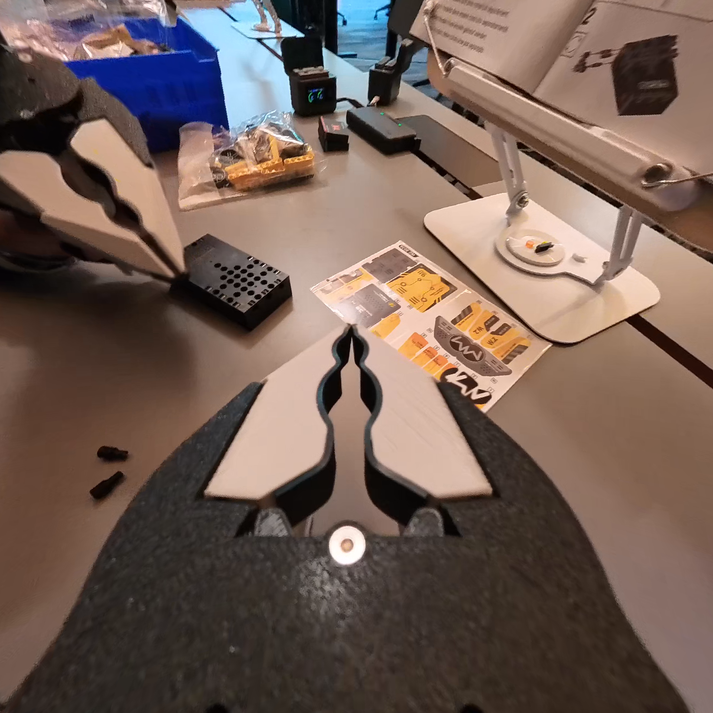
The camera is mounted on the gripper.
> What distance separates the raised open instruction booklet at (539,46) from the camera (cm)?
19.9 centimeters.
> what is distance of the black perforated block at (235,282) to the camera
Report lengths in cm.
26.1 centimeters.
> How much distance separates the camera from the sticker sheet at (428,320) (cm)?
27.9 centimeters.
